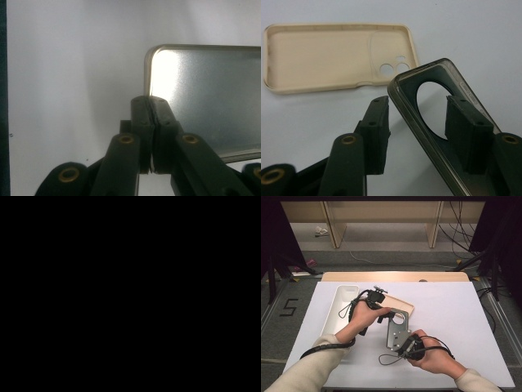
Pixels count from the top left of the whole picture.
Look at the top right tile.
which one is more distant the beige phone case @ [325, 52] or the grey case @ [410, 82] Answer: The beige phone case.
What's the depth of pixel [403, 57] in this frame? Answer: Approximately 23.3 centimetres.
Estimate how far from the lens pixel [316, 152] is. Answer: Approximately 17.9 centimetres.
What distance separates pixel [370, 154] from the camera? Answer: Approximately 7.6 centimetres.
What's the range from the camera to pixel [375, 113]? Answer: Approximately 8.5 centimetres.
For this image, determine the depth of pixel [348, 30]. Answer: Approximately 23.0 centimetres.
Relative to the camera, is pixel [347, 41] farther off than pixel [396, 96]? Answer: Yes.
